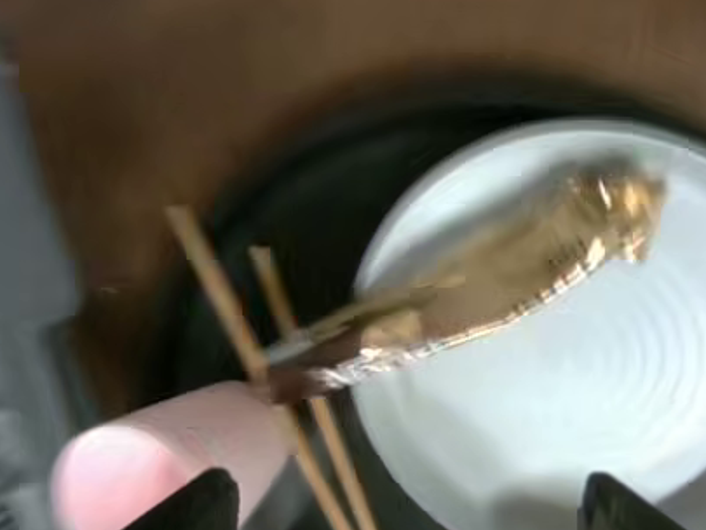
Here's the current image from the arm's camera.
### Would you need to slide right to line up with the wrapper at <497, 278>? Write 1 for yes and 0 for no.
1

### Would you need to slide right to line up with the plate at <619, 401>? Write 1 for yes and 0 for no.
1

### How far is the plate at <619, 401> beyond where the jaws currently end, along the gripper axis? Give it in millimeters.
approx. 135 millimeters

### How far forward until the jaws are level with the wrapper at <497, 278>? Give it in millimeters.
approx. 148 millimeters

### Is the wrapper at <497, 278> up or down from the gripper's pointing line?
down

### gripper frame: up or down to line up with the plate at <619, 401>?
down

